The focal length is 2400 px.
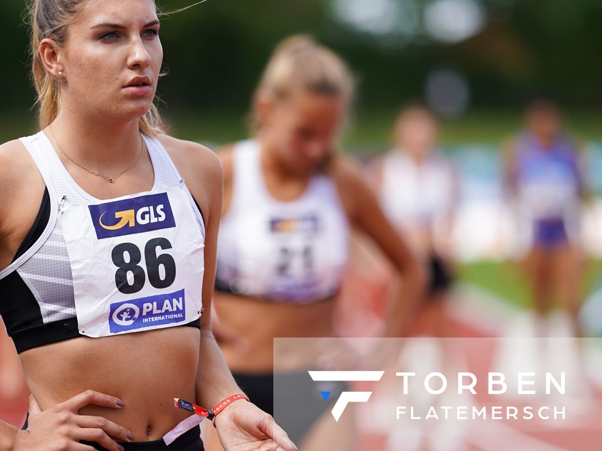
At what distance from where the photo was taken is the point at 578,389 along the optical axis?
1978 centimetres

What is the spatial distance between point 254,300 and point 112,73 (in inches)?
133

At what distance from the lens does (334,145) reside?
815 centimetres

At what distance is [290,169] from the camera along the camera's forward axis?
8.21 m

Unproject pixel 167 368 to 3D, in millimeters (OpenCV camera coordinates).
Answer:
(-279, 299, 5014)

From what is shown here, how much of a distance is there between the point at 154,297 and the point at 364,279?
119 feet

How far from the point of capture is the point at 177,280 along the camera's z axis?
5.04 metres

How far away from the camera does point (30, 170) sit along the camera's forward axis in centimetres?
485

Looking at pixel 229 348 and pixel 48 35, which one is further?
pixel 229 348

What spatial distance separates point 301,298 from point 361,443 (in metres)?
9.09

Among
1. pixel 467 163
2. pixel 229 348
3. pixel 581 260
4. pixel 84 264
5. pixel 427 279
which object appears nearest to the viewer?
pixel 84 264

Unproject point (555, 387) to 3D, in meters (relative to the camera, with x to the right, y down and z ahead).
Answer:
(2.09, 1.34, 19.78)

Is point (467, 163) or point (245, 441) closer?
point (245, 441)

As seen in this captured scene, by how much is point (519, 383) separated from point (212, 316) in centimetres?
1314

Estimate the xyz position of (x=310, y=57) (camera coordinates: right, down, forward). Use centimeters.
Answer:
(3, -57, 808)

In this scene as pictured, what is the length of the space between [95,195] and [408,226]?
15.0 metres

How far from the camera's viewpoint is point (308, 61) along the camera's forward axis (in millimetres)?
8037

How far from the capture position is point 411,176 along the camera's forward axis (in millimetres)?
20345

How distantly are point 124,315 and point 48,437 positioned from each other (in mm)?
327

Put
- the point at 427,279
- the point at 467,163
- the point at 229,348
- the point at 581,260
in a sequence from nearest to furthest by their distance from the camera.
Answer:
1. the point at 229,348
2. the point at 427,279
3. the point at 581,260
4. the point at 467,163

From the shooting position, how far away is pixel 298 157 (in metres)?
8.01

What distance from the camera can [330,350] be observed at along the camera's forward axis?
7912 millimetres

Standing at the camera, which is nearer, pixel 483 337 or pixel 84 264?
pixel 84 264
